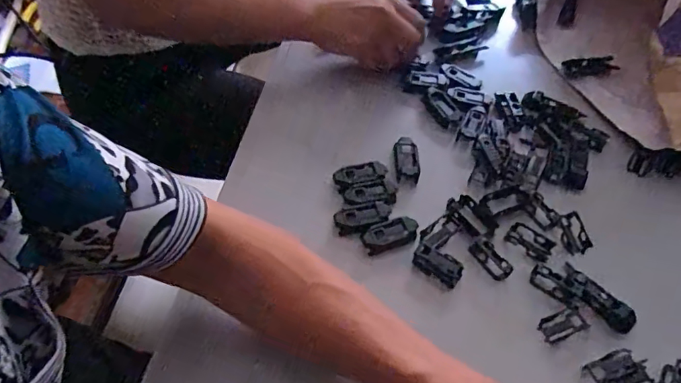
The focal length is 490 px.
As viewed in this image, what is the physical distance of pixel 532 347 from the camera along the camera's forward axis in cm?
38.6

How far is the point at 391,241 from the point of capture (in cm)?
42.0

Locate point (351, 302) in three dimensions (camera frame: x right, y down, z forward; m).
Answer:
(0.007, 0.072, 0.321)

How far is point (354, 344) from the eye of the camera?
0.31 metres

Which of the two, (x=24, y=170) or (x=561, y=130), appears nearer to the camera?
(x=24, y=170)

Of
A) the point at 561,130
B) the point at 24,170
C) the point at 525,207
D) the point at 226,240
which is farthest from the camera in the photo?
the point at 561,130

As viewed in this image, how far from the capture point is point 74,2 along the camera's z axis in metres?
0.60

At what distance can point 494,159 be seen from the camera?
1.563ft

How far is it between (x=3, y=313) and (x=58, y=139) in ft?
0.32

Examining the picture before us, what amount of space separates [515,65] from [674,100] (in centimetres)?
16.3

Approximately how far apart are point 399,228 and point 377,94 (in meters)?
0.18

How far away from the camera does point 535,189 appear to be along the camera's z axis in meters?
0.46

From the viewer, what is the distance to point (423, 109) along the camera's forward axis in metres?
0.52

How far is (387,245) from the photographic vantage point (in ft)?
1.37

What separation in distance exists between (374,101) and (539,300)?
25.8 centimetres

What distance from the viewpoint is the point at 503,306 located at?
40.5cm

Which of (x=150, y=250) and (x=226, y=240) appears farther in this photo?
(x=226, y=240)

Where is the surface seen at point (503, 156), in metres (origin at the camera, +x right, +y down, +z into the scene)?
(0.159, -0.035, 0.481)

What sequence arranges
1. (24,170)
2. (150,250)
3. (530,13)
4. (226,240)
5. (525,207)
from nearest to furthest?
(24,170) → (150,250) → (226,240) → (525,207) → (530,13)

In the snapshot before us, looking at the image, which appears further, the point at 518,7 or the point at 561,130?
the point at 518,7

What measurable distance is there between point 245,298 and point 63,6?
1.637ft

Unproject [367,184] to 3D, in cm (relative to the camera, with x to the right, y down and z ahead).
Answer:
(2.4, -0.6, 45.0)

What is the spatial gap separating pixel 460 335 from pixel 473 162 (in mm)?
171
